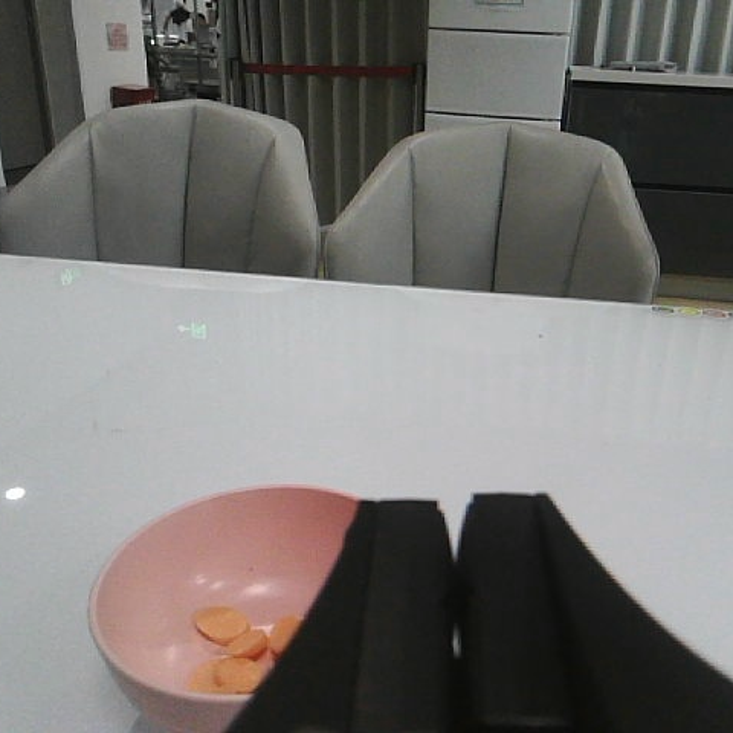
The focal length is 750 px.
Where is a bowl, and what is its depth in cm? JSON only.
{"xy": [255, 550], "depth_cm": 37.7}
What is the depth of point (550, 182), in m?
1.116
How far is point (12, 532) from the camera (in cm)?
43.2
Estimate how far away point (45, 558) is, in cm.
41.3
